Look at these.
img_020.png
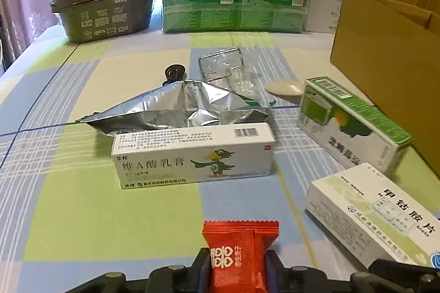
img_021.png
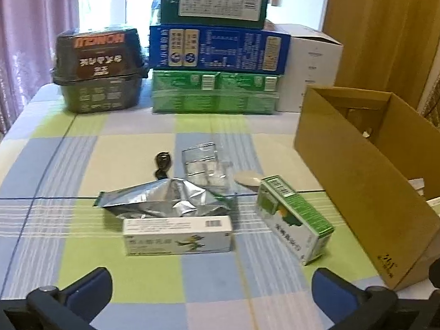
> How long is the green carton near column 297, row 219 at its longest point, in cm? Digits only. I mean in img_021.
12.2
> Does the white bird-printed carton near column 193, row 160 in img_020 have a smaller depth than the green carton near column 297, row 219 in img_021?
Yes.
